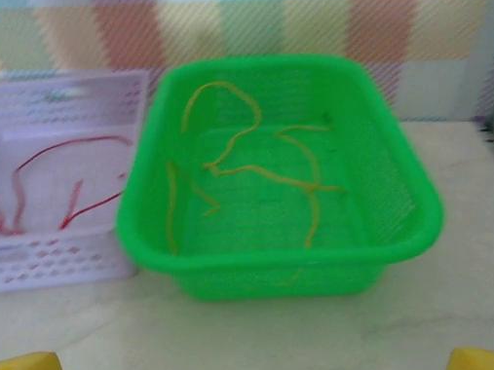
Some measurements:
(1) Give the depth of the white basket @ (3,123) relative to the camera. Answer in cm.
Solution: 57.7 cm
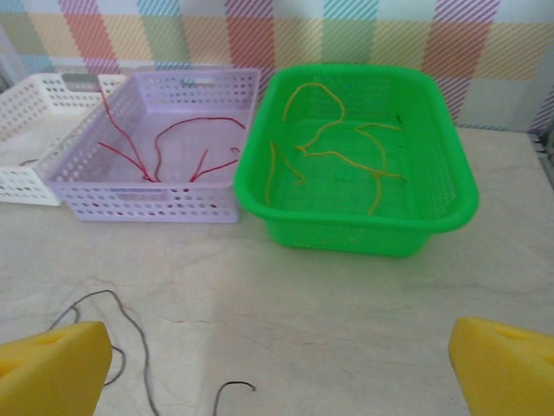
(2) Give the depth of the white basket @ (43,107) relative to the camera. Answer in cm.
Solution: 69.8 cm
